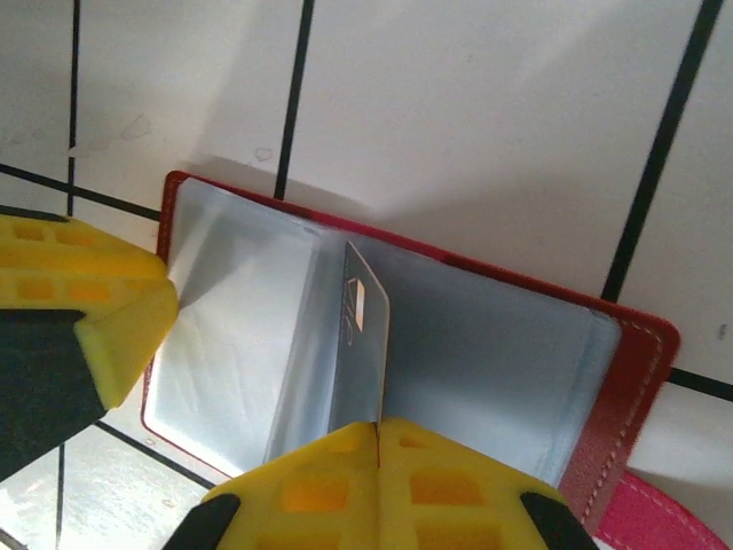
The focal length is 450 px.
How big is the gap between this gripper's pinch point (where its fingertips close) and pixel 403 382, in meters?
0.036

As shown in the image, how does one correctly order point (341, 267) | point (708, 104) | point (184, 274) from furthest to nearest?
point (184, 274) > point (341, 267) > point (708, 104)

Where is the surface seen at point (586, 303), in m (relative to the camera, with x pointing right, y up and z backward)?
(0.055, -0.006, -0.112)

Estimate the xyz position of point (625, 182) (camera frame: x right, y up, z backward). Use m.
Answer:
(0.062, 0.023, -0.106)

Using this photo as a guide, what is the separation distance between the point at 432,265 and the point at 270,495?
7.3cm

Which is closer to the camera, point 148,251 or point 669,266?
point 669,266

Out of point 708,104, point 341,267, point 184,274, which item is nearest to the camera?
point 708,104

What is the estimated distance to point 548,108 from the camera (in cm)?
11.1

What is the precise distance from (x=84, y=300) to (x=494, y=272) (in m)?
0.111

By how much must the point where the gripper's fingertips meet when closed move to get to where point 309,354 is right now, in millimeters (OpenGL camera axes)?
(-19, 12, -43)

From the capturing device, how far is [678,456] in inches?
4.37

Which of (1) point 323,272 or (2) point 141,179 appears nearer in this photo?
(1) point 323,272

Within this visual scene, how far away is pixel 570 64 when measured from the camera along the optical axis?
10.7 centimetres

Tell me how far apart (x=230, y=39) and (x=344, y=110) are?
0.047 meters

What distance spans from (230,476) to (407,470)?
11.4cm

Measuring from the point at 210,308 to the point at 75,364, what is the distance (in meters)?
0.043

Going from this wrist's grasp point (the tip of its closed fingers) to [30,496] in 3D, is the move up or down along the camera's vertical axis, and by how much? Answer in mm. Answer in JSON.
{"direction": "down", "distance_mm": 77}

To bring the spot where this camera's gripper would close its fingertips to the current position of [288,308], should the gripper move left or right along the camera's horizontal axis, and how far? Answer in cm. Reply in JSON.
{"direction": "left", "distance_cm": 2.6}

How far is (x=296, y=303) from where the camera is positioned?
0.446 feet

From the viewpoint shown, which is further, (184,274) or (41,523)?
(41,523)

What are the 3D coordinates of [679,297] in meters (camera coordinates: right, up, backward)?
(0.074, -0.004, -0.106)

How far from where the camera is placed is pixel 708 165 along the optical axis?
0.327 ft

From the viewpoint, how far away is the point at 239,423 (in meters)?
0.153

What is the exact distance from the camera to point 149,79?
0.158 metres

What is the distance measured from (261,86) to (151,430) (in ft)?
0.443

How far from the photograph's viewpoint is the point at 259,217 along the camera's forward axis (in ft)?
0.446

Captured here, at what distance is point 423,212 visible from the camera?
12.7 cm
